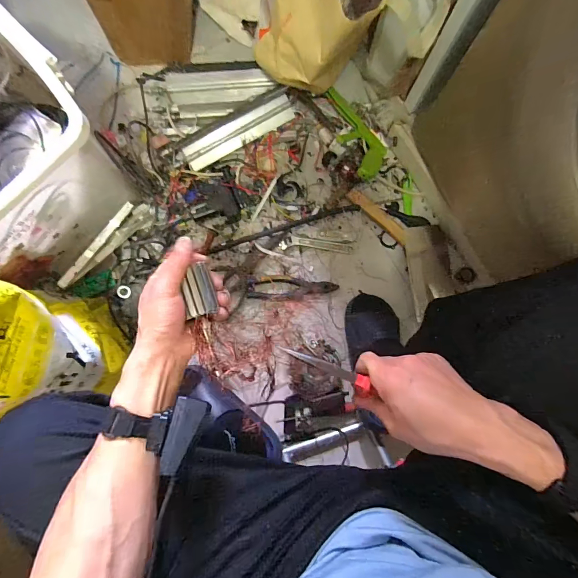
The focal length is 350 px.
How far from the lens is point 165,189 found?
79.4cm

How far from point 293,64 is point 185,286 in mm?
478

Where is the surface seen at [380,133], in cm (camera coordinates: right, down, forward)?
(21.1, -35.8, 80.4)

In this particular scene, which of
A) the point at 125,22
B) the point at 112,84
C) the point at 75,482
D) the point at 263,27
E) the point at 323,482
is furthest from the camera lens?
the point at 112,84

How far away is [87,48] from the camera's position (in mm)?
890

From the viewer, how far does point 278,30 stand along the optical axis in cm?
60.7

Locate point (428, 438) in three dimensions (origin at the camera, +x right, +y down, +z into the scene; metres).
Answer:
(0.118, 0.126, 0.294)

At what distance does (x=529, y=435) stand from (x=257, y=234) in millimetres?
625

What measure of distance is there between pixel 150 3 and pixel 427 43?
1.800 ft

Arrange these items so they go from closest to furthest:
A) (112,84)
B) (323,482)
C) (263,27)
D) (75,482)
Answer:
(75,482), (323,482), (263,27), (112,84)

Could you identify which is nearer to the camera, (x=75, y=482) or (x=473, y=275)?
(x=75, y=482)

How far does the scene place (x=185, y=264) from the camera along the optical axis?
0.370m

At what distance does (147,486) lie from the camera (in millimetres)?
323

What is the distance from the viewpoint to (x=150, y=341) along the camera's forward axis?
0.353 meters

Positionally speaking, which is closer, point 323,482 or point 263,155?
point 323,482

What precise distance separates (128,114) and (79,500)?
32.87 inches

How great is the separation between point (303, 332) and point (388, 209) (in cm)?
34.4

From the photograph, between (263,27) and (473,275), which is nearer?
(263,27)

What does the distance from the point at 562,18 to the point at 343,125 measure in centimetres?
44.5

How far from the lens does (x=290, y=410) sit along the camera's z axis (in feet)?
2.432

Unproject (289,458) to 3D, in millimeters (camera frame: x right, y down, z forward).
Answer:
(1, 352, 730)

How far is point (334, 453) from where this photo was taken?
72.7 cm

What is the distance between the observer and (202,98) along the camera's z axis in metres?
0.831
